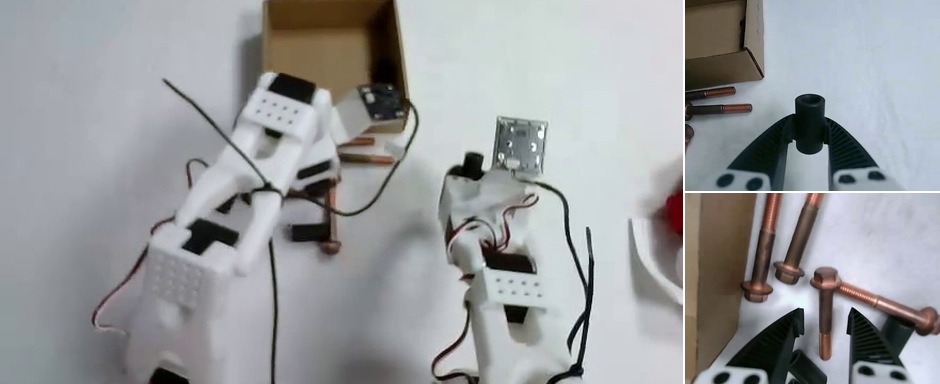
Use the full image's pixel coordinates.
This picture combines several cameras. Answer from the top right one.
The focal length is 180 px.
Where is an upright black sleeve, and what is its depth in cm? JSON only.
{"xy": [809, 105], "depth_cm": 11.0}
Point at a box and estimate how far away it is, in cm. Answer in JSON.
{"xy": [721, 39], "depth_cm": 23.1}
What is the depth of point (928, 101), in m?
0.182
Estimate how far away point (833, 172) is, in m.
0.080
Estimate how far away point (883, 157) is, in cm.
16.4
